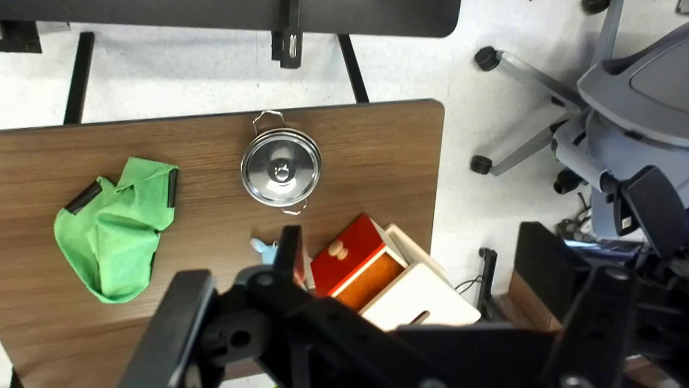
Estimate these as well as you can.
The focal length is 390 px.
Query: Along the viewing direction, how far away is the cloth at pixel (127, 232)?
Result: It's roughly 44.5 cm from the lens.
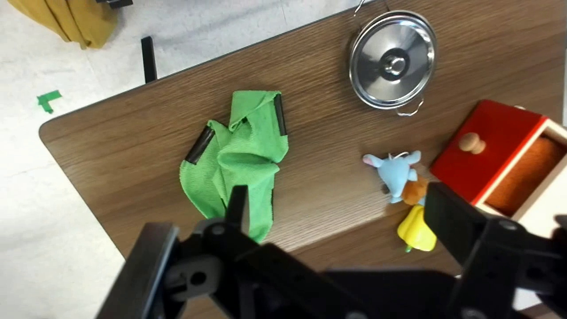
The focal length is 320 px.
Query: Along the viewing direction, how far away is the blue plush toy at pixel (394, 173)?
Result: It's roughly 39.4 cm from the lens.
